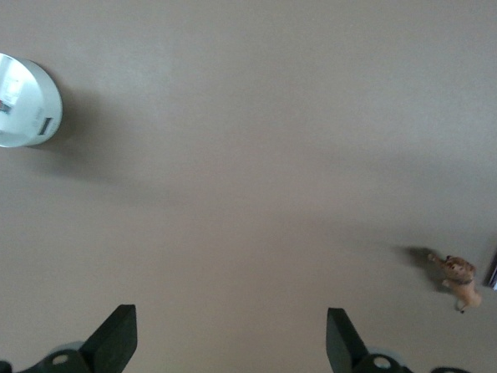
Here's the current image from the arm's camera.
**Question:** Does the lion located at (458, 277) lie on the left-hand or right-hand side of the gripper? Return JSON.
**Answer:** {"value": "right"}

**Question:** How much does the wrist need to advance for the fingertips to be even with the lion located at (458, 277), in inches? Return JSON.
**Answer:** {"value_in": 9.3}

